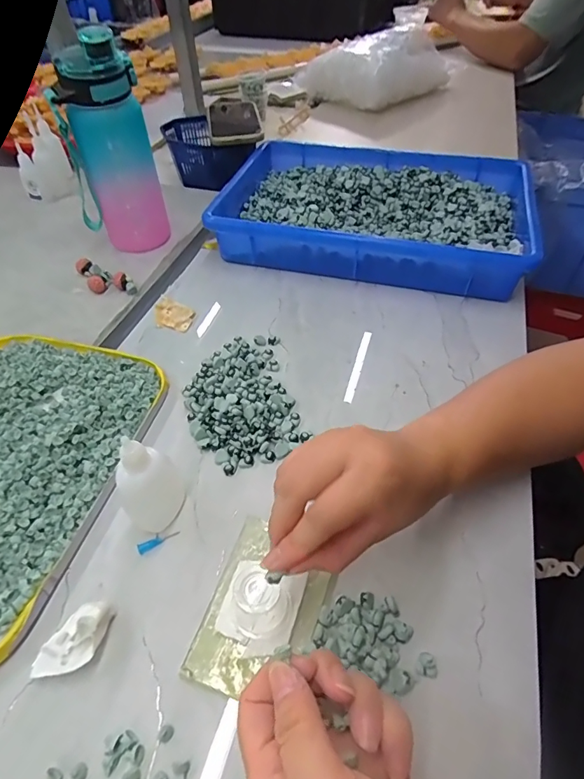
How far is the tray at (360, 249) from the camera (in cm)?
56.9
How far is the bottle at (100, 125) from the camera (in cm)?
51.4
